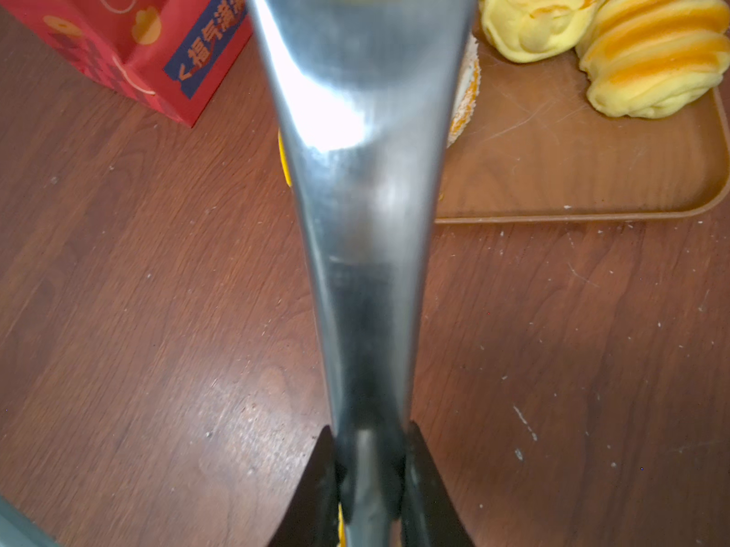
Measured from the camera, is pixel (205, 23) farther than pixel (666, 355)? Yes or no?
Yes
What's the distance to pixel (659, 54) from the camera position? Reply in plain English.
Close to 158 millimetres.
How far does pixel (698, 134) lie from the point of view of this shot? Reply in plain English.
Roughly 183 millimetres from the viewpoint.
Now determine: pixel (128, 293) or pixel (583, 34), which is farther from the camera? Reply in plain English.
Pixel (128, 293), I'd say.
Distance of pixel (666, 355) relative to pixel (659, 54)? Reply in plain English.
Around 151 millimetres, point to point.
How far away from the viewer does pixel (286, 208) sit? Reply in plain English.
205 millimetres.
